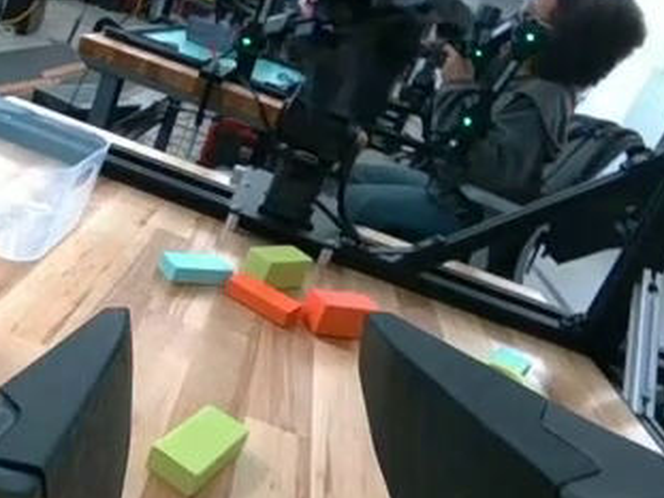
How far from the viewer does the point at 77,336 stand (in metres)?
0.090

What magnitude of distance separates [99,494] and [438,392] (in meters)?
0.042

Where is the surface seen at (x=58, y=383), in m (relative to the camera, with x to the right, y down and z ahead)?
(-0.031, 0.015, 0.075)

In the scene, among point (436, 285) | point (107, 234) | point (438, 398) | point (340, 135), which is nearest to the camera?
point (438, 398)

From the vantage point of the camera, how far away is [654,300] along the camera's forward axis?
76.8 centimetres

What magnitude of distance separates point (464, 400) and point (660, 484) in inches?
0.79

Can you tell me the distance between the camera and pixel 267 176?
0.834 m

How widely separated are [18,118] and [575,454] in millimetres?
760

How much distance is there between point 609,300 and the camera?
0.792 m

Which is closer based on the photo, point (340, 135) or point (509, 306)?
point (340, 135)

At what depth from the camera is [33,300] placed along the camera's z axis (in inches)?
17.42

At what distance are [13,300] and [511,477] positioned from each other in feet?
1.403

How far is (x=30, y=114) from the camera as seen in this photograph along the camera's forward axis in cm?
71.3

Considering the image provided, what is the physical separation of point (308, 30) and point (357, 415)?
1.131ft

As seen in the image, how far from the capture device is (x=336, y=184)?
0.802m

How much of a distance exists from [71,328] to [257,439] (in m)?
0.140

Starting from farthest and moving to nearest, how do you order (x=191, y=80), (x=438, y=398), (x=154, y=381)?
(x=191, y=80)
(x=154, y=381)
(x=438, y=398)

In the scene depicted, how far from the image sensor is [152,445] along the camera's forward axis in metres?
0.339

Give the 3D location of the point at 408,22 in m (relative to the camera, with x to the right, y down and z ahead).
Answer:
(0.062, -0.193, 0.603)

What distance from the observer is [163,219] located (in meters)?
0.686

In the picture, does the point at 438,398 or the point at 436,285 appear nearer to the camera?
the point at 438,398

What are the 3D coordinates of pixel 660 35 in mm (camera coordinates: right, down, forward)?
(1882, -1254, 4397)

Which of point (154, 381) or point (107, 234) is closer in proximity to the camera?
point (154, 381)
